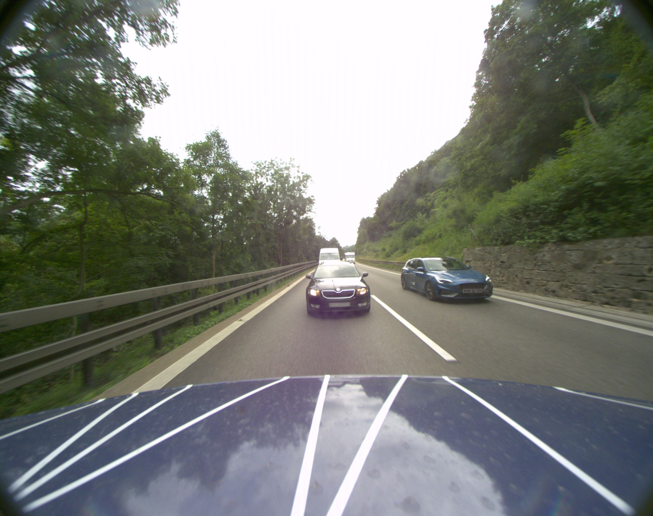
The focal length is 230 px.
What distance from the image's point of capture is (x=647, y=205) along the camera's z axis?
17.2 feet

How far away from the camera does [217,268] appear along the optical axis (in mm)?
19616

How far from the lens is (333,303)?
5867 millimetres

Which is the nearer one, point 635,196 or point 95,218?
point 635,196

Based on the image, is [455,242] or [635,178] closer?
[635,178]

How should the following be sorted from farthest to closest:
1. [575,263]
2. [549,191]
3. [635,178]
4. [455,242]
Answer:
[455,242]
[549,191]
[575,263]
[635,178]

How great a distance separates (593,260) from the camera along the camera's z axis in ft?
20.0

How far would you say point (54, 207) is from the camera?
9.88m

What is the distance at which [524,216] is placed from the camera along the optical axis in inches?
341

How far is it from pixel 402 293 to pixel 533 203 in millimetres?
5596

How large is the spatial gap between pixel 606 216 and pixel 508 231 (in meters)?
3.20

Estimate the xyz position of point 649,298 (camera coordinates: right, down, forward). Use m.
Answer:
(6.87, 0.80, 4.90)

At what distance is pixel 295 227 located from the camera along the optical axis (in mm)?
43377

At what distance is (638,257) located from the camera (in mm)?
5220

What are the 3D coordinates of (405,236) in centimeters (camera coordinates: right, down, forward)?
(1223, -382, 3588)

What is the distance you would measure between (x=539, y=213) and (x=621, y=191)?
82.4 inches

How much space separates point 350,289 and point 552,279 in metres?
6.21

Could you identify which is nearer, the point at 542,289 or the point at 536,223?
the point at 542,289

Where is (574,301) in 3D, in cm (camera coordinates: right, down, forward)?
(683, 112, 635)

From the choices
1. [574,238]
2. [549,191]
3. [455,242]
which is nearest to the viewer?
[574,238]

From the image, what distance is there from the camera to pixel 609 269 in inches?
225

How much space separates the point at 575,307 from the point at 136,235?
63.0ft

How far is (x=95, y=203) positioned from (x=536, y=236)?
17.6m
